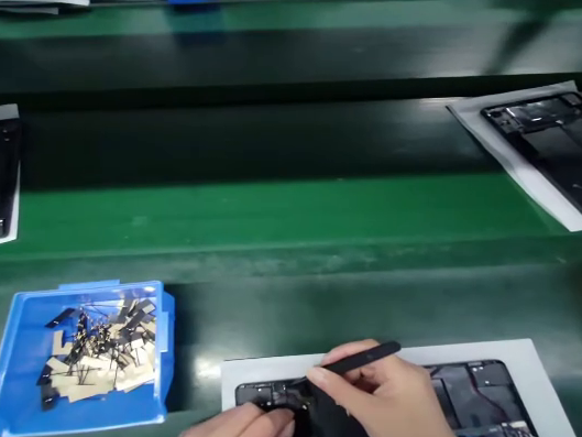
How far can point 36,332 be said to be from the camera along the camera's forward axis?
292 mm

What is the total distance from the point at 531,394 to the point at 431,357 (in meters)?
0.09

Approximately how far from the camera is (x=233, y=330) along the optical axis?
1.107 ft

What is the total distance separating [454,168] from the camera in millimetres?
495

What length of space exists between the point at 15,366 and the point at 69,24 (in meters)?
0.77

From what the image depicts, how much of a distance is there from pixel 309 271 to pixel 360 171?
21.1 cm

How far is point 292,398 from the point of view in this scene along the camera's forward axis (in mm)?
300

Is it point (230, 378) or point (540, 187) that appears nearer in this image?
point (230, 378)

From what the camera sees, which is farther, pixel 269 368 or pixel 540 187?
pixel 540 187

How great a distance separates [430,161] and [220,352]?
0.42 metres

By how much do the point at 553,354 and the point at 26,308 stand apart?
47.9 cm

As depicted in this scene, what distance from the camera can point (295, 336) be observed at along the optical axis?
0.34m

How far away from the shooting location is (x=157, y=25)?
0.66 metres

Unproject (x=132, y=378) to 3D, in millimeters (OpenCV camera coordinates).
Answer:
(-137, 183, 293)

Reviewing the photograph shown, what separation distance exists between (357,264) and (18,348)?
0.32m

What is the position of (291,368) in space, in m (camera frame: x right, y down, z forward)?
(0.000, 0.174, 0.308)

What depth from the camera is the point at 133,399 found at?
289 millimetres

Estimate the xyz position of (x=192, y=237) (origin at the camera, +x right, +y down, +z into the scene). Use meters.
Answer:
(-0.113, 0.028, 0.391)

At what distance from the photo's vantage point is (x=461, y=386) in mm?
317

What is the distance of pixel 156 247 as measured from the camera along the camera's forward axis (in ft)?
1.25
